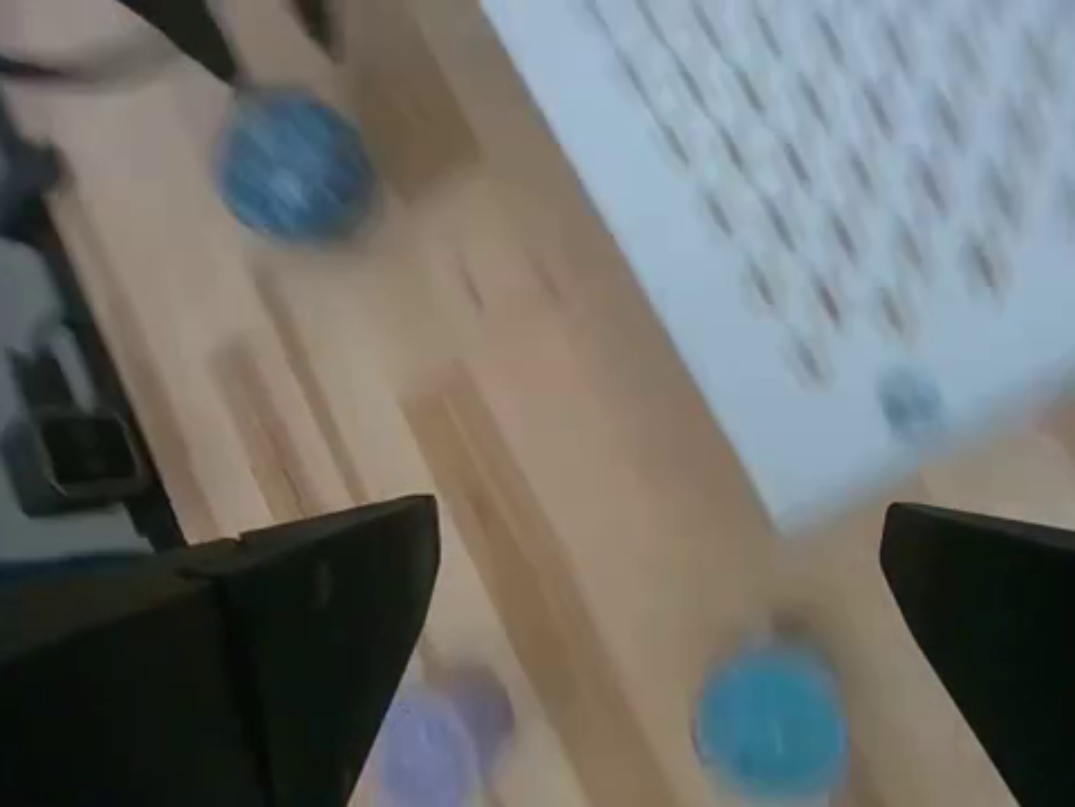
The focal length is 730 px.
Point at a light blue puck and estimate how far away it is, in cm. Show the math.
Position in the image: (773, 716)
Edge pixels: (697, 722), (843, 722)
Size in pixels = 843 - 697 = 146 px
Actual size ~ 4.8 cm
Distance = focal length * actual size / size in pixels = 730 * 4.8 / 146 = 24.0 cm
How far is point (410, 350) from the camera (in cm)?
33.1
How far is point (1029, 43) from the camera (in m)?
0.12
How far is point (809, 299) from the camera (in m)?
0.13
